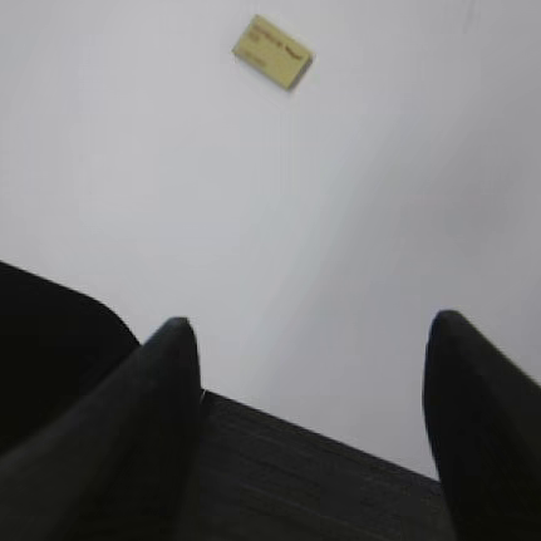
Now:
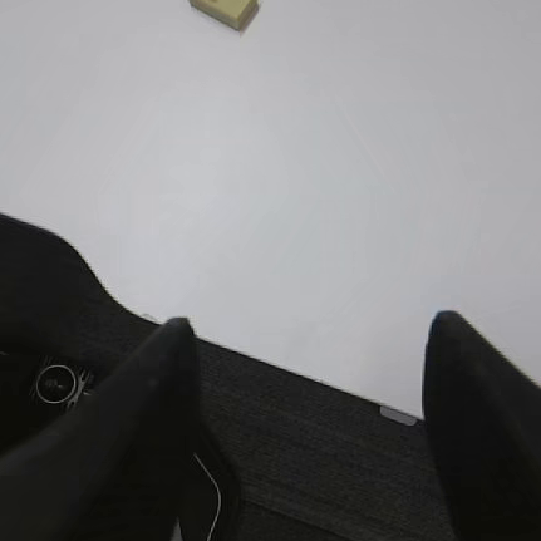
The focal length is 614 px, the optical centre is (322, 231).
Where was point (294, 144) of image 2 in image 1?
[337, 226]
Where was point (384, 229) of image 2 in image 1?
[416, 315]
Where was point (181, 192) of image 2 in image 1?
[222, 270]
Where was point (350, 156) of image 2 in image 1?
[392, 241]
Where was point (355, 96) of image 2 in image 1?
[406, 175]
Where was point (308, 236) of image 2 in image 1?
[342, 319]
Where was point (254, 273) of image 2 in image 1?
[289, 350]
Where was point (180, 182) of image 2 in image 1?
[221, 260]
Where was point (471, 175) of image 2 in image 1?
[509, 267]
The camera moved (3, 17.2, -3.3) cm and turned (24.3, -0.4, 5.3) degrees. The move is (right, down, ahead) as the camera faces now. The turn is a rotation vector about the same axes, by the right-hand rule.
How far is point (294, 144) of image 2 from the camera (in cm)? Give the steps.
In image 1: (337, 226)
Lens distortion: small
With the camera's turn undone = (337, 226) rotated by (-24.3, 0.4, -5.3) degrees = (355, 500)
Parallax in y = 500 - 144 = 356 px
Pixels from centre = 500 - 231 = 269 px
Depth = (focal length * move down - pixels from centre * move ahead) / parallax = (614 * 17.2 - 269 * (-3.3)) / 356 = (10560.8 - (-887.7)) / 356 = 11448.5 / 356 = 32.2 cm
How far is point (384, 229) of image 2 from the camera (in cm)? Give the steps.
In image 1: (416, 315)
Lens distortion: small
With the camera's turn undone = (416, 315) rotated by (-24.3, 0.4, -5.3) degrees = (459, 604)
Parallax in y = 604 - 229 = 375 px
Pixels from centre = 604 - 231 = 373 px
Depth = (focal length * move down - pixels from centre * move ahead) / parallax = (614 * 17.2 - 373 * (-3.3)) / 375 = (10560.8 - (-1230.9)) / 375 = 11791.7 / 375 = 31.4 cm
